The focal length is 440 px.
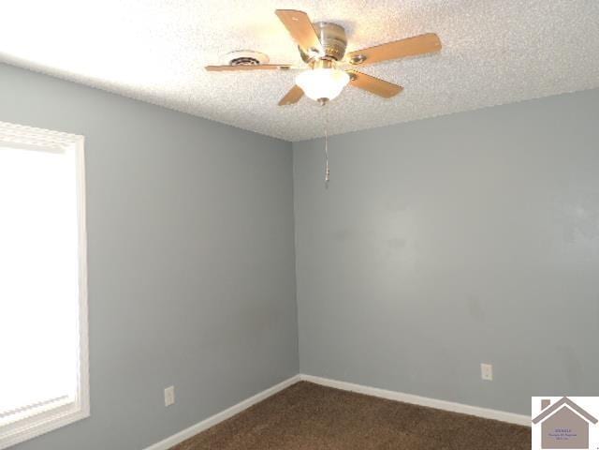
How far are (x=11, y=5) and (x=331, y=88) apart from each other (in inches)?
49.7

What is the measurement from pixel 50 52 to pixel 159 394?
2150 millimetres

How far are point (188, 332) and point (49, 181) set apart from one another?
1.36 m

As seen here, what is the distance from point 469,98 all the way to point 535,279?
137 cm

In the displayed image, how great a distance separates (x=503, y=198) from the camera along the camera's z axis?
3295 millimetres

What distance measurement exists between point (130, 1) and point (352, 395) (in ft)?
11.1

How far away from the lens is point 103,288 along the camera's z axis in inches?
105

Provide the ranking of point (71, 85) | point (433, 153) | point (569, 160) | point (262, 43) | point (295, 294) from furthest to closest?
point (295, 294), point (433, 153), point (569, 160), point (71, 85), point (262, 43)

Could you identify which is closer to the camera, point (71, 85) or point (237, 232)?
point (71, 85)

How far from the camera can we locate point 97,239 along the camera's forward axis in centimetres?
264

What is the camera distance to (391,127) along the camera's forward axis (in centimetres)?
380

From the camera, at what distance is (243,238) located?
3.73 meters

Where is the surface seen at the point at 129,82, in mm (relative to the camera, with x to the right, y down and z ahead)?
(-993, -834, 2592)

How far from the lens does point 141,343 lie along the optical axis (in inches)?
113

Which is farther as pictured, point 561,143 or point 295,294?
point 295,294

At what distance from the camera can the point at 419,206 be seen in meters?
3.66

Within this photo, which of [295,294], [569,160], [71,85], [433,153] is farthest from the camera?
[295,294]

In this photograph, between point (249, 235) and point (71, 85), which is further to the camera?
point (249, 235)

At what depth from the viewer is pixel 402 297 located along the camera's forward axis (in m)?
3.73

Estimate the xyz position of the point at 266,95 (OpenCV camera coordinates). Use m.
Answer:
(-0.22, -0.84, 2.87)

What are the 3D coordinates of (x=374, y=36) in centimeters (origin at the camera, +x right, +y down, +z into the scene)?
(35, -88, 206)

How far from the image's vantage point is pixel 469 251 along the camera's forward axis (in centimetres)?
343

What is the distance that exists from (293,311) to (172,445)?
1.63 metres
